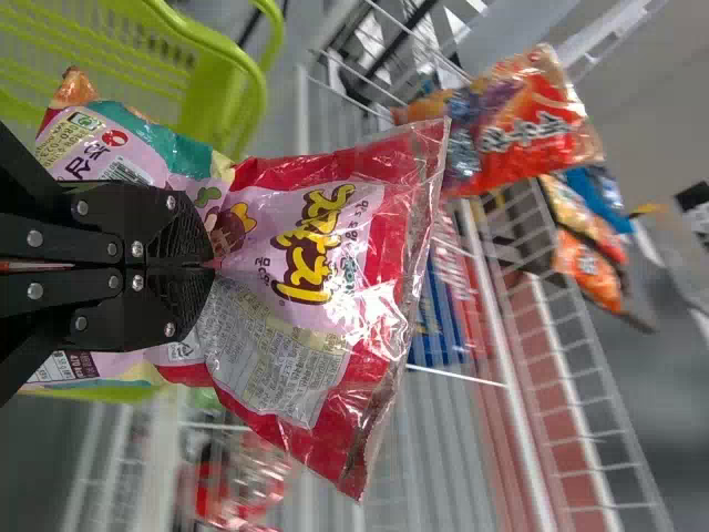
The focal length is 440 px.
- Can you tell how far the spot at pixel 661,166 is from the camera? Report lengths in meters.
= 1.912
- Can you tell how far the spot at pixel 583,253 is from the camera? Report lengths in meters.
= 1.175
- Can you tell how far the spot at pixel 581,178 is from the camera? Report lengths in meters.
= 1.537
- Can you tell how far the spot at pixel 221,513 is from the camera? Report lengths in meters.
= 0.619
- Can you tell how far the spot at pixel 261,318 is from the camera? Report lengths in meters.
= 0.173
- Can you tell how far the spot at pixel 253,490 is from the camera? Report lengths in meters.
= 0.586
